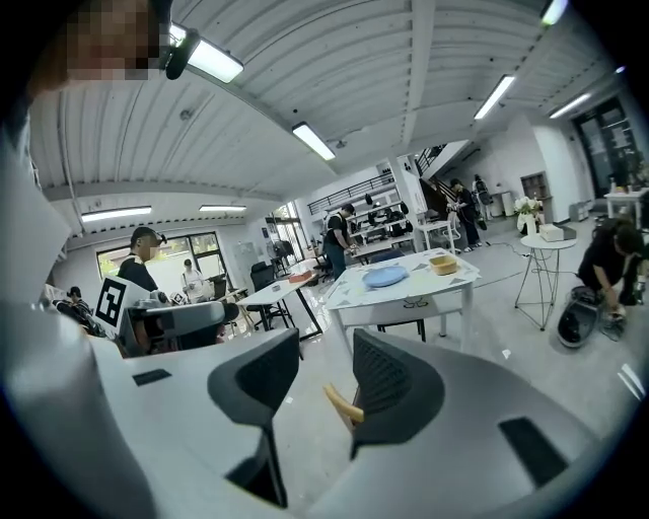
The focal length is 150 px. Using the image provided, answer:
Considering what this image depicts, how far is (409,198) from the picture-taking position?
127.31 inches

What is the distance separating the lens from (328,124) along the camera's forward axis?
1996 mm

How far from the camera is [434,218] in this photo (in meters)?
4.350

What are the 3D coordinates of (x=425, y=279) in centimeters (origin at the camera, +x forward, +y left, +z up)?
(63.9, -46.7, -10.6)

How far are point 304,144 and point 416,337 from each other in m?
2.924

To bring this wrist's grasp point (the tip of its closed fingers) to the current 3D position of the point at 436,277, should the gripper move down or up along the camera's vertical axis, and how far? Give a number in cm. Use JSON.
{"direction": "down", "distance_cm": 4.1}

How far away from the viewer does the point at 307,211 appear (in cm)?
528.5

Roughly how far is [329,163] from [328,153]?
114.8cm

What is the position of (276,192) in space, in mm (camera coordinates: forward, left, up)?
(4099, 1419, 1866)

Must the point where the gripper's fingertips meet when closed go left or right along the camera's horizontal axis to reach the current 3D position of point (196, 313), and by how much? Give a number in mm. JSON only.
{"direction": "left", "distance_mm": 132}

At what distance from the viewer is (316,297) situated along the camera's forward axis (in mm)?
3071

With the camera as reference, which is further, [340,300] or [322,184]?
[322,184]

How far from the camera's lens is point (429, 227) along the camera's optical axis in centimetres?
261.8

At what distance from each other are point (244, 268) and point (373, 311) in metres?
4.566

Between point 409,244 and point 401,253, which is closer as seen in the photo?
point 401,253

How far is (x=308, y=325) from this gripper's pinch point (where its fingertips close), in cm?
216.4

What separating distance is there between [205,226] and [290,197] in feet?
9.073

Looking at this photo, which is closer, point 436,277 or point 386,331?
point 436,277

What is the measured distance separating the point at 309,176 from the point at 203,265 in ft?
13.249

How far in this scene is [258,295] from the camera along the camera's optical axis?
1605 millimetres

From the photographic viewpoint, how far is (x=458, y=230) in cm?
260.4

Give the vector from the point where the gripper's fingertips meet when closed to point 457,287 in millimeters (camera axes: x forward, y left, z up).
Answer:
(381, -530, -68)

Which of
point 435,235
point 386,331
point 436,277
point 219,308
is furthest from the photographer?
point 435,235

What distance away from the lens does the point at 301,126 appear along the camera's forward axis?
4.898ft

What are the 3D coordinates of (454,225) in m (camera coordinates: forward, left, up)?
(2.471, -2.560, 0.621)

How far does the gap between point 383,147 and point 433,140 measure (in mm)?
1304

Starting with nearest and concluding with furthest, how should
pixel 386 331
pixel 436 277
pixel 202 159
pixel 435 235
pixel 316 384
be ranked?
pixel 436 277 → pixel 316 384 → pixel 386 331 → pixel 202 159 → pixel 435 235
